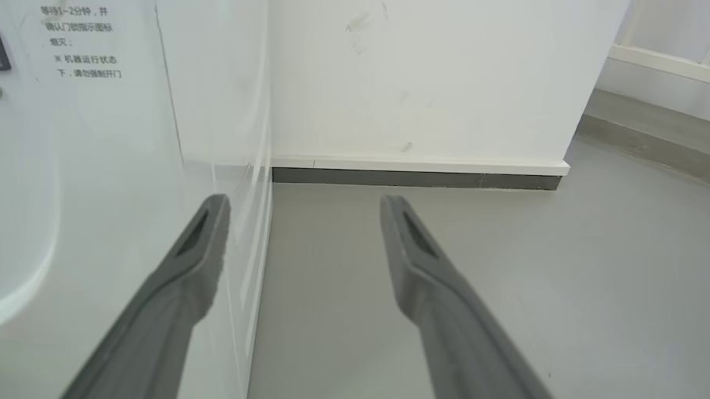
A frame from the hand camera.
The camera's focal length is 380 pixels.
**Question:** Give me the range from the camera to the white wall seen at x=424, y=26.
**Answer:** 74.4 cm

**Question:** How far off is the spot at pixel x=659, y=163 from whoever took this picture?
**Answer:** 116.4 cm

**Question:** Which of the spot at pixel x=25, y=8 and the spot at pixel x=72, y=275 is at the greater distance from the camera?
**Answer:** The spot at pixel x=72, y=275

